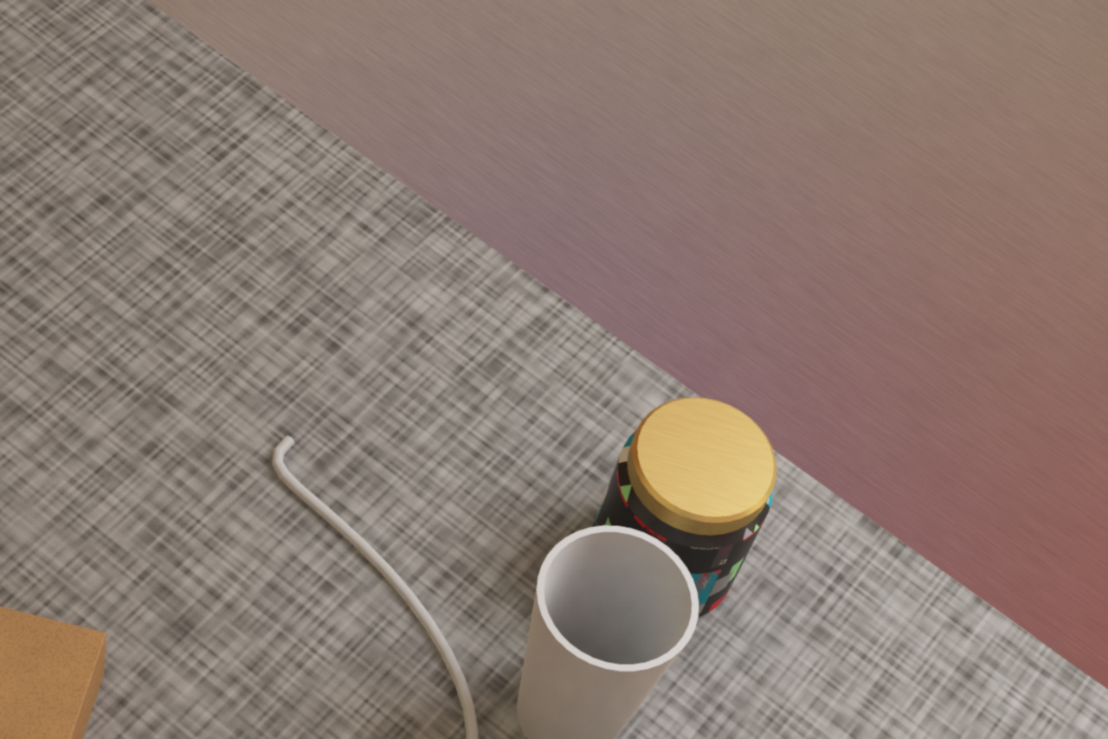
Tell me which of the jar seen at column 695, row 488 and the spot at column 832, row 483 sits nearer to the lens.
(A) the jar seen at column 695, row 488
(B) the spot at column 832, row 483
A
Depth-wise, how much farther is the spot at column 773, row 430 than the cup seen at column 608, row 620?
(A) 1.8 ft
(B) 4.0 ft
B
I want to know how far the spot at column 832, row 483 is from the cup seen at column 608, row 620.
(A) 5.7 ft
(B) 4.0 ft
B
